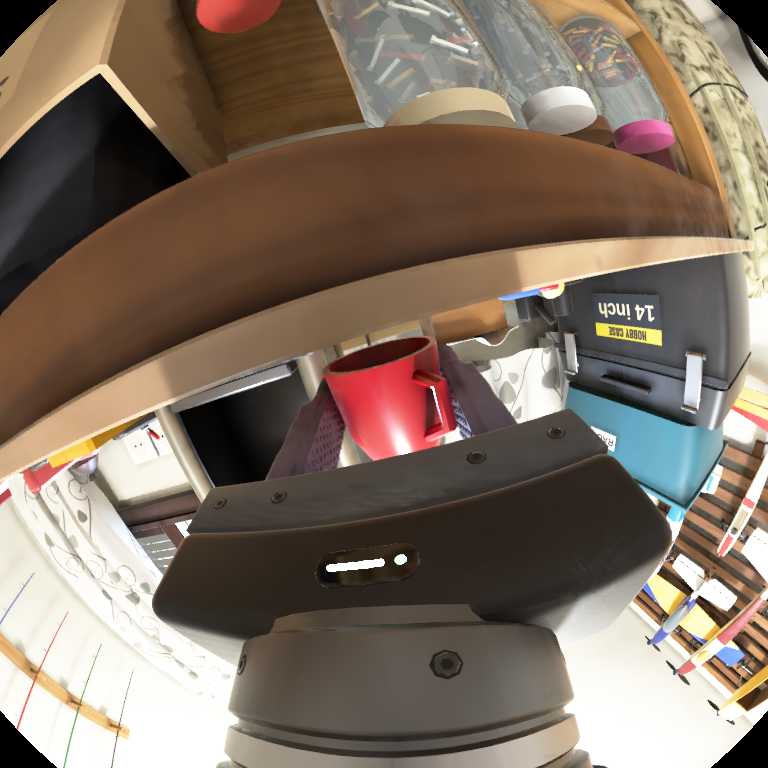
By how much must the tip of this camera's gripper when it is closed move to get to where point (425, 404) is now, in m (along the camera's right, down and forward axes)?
(0.016, 0.014, -0.043)

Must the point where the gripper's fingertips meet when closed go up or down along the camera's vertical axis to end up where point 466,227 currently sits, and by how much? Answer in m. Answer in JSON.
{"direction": "up", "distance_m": 0.063}

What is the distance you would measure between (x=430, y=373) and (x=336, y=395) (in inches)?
1.90

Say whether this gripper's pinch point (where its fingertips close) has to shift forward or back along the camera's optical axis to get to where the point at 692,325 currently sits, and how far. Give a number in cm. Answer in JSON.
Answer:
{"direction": "forward", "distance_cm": 5.0}

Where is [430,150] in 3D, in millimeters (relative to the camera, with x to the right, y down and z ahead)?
(20, -101, 103)

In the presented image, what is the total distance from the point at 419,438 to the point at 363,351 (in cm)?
6.8

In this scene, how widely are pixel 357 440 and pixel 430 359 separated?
0.185ft

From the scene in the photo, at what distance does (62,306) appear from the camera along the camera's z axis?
0.262 ft

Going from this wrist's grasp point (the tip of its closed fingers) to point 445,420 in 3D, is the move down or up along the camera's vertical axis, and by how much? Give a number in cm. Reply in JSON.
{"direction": "down", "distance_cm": 2.0}

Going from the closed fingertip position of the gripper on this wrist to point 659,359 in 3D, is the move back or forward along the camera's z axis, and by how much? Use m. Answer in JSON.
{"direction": "forward", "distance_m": 0.117}

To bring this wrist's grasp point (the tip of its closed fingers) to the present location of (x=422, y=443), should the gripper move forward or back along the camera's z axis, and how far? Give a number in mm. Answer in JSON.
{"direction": "back", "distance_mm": 36}

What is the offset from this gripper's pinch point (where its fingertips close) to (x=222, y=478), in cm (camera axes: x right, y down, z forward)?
(-17.0, 10.1, 8.6)

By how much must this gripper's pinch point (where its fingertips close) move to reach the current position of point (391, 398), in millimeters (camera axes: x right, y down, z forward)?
(0, 10, -50)

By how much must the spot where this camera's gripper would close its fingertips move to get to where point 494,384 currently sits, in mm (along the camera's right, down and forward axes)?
(213, 5, 384)

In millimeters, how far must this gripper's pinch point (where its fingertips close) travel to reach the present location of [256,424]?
201

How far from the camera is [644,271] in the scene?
288 millimetres

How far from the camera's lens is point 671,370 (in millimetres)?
283

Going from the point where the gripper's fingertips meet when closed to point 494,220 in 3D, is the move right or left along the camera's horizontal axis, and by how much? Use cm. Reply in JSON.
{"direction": "right", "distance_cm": 4.6}

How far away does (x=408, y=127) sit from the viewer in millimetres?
99

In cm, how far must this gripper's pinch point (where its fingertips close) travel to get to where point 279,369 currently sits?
7.9
